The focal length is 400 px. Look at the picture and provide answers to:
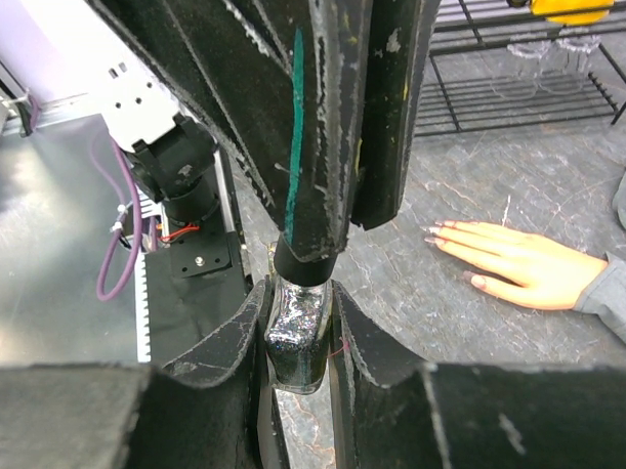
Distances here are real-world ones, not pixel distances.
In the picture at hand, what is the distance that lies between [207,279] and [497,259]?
1.058ft

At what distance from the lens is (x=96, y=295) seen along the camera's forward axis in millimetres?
474

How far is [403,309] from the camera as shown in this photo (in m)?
0.43

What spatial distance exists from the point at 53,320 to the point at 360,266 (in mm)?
364

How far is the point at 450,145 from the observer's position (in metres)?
0.55

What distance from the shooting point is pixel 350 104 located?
64 mm

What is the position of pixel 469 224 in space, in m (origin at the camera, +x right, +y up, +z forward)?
(0.181, 0.011, 0.464)

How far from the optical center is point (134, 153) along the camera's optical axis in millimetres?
375

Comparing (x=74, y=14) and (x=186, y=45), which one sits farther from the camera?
(x=74, y=14)

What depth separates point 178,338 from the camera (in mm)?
432

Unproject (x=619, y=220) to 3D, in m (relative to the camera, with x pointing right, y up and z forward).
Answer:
(0.357, 0.016, 0.466)

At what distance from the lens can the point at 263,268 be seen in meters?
0.47

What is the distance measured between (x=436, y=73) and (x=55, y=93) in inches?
24.66

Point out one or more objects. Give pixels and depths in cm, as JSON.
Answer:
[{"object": "grey sleeve", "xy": [612, 296], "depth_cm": 37.8}]

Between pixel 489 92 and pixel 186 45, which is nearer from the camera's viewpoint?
pixel 186 45

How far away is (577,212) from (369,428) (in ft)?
1.71

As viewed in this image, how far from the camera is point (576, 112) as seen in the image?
0.56m

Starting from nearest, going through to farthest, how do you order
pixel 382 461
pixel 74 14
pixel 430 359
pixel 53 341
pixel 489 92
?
pixel 382 461 < pixel 74 14 < pixel 430 359 < pixel 53 341 < pixel 489 92
